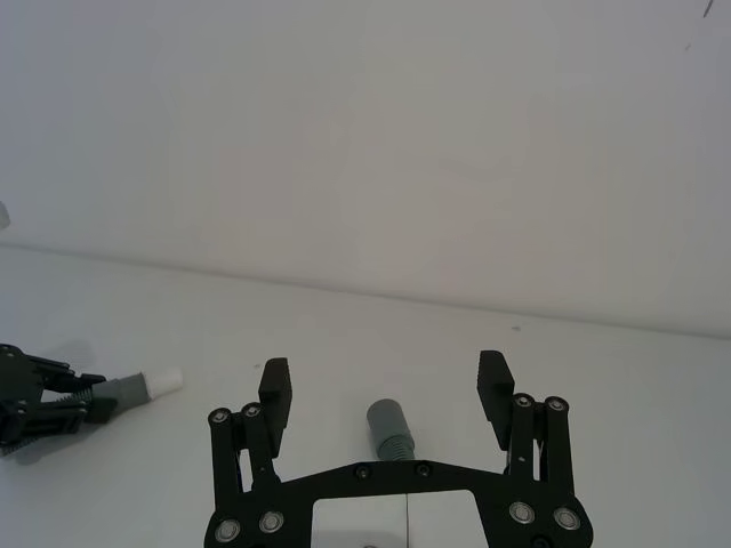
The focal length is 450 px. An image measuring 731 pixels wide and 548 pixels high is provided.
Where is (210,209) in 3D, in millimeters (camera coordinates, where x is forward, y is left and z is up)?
(545, 191, 79)

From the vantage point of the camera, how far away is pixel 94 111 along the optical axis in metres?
0.504

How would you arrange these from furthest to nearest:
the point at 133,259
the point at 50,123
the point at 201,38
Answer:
the point at 133,259 > the point at 50,123 > the point at 201,38

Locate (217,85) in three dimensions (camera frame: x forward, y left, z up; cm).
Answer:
(46.6, 15.7, 19.8)

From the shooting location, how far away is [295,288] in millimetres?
551

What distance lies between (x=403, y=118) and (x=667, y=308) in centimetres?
36.8

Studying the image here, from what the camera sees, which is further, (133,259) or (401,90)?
(133,259)

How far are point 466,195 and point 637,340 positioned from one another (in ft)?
0.769

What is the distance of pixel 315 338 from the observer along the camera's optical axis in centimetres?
45.5

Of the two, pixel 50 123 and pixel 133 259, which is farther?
pixel 133 259

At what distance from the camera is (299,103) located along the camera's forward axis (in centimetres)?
46.1

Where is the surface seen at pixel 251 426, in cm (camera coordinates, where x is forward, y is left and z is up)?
(14.0, 3.6, -4.8)

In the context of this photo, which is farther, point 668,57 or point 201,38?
point 201,38

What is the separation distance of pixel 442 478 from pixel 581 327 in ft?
1.418

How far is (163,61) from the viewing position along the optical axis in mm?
463

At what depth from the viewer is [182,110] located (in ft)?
1.596

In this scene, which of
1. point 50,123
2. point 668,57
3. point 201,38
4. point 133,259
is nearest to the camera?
point 668,57

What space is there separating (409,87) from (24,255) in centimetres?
54.4

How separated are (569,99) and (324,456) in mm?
380

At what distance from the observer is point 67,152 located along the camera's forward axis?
21.12 inches

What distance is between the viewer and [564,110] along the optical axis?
0.423 m

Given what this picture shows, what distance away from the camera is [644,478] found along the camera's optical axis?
311 millimetres

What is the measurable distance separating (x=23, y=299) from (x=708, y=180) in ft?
2.414
